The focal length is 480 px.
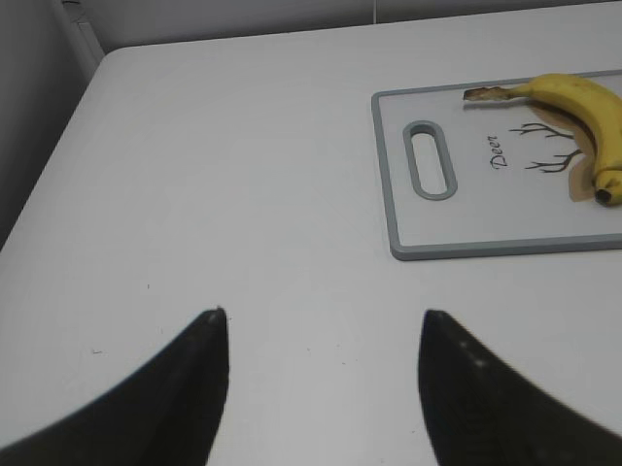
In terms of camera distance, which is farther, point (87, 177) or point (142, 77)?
point (142, 77)

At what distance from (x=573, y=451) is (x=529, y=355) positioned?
1.006 ft

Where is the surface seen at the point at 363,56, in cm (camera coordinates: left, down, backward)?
(-6.4, -20.3, -60.1)

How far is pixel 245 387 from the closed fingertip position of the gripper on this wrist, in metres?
0.249

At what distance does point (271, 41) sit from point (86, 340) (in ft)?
1.465

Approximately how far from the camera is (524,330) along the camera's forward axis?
0.351 metres

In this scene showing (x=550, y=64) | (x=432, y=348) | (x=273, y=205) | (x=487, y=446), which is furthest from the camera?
(x=550, y=64)

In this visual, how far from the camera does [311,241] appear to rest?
0.424 meters

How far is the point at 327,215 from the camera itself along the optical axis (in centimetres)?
44.1

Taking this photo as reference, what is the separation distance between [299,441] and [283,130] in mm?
323

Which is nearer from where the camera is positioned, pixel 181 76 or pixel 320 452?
pixel 320 452

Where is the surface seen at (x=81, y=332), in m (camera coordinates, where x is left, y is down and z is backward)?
(0.189, 0.093, -0.392)

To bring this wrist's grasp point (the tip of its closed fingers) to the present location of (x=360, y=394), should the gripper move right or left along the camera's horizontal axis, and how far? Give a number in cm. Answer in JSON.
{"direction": "right", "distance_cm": 3.0}

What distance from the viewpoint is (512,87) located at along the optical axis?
0.489 metres

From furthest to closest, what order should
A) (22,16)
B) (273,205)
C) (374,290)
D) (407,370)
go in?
(22,16), (273,205), (374,290), (407,370)

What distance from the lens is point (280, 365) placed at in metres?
0.354

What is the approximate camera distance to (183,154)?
0.520m

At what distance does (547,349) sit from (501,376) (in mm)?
294

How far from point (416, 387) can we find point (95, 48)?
634 mm

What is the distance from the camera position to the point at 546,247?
0.388m

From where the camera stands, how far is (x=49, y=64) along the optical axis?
63.1 cm

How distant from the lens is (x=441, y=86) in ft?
1.761

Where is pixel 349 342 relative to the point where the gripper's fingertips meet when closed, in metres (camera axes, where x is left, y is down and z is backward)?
(-0.025, 0.061, -0.239)

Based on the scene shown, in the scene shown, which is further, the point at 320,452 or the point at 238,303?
the point at 238,303

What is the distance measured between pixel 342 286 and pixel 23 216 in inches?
13.23

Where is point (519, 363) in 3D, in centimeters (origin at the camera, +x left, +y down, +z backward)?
(-14.4, 10.2, -33.6)

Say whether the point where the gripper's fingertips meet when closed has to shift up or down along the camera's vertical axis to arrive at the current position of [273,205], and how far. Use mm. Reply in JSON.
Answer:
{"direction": "up", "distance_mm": 45}
